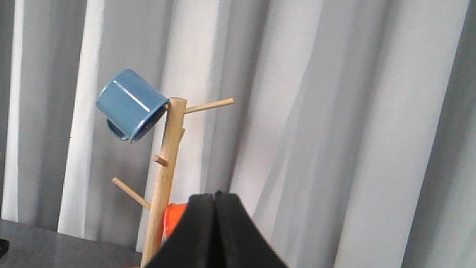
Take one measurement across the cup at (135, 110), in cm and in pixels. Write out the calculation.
True size ≈ 7.3 cm
Endpoints: (107, 85), (151, 125)
Size in the image = √((151 - 107)² + (125 - 85)²) = 59 px
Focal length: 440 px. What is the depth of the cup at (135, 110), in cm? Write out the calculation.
Depth = focal length · true size / size in the image = 440 · 7.3 / 59 = 54.4 cm
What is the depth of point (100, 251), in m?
0.70
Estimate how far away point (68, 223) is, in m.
0.73
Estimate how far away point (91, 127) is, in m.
0.69
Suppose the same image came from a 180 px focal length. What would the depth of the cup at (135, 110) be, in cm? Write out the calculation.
Depth = focal length · true size / size in the image = 180 · 7.3 / 59 = 22.3 cm
